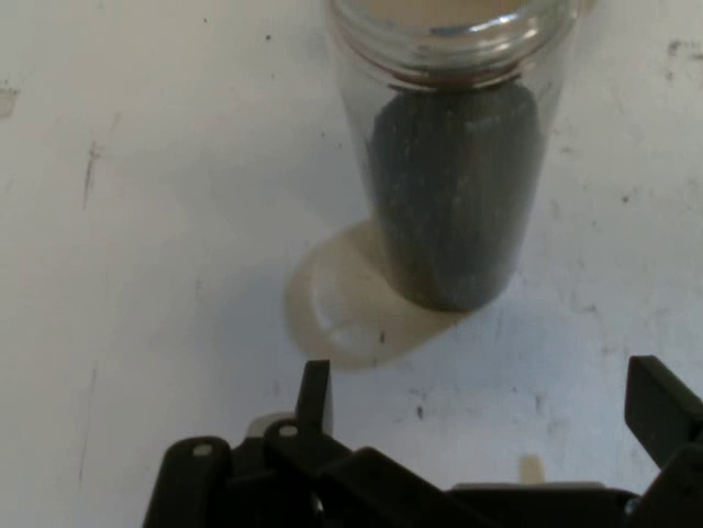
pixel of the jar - x=453, y=155
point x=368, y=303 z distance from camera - 30.8 centimeters
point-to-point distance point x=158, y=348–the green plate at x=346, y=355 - No green plate in view
